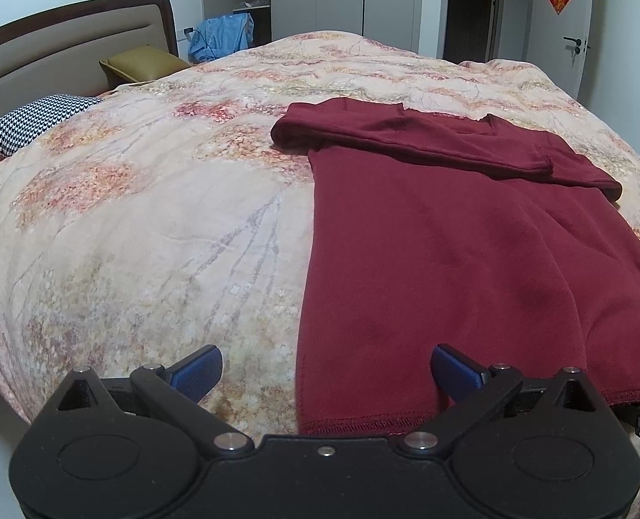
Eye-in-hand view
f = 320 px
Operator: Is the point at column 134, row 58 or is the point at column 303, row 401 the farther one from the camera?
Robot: The point at column 134, row 58
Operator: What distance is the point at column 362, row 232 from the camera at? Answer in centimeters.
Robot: Around 22.4 cm
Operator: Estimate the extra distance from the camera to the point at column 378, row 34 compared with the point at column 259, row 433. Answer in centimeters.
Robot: Around 209.4 cm
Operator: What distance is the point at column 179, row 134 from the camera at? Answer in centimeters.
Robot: Around 42.2 cm
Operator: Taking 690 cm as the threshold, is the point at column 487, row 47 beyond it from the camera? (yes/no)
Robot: No
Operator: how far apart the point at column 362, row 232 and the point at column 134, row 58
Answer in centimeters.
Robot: Around 172.6 cm
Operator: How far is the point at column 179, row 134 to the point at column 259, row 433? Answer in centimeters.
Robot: Around 42.4 cm
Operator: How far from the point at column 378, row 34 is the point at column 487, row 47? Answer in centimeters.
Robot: Around 202.9 cm
